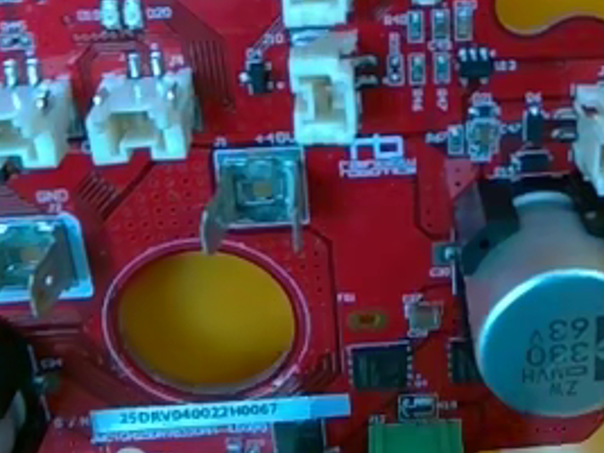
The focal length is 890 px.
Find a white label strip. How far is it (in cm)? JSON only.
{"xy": [209, 417], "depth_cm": 9.8}
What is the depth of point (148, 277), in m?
0.095
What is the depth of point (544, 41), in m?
0.086
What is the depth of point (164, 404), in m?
0.097
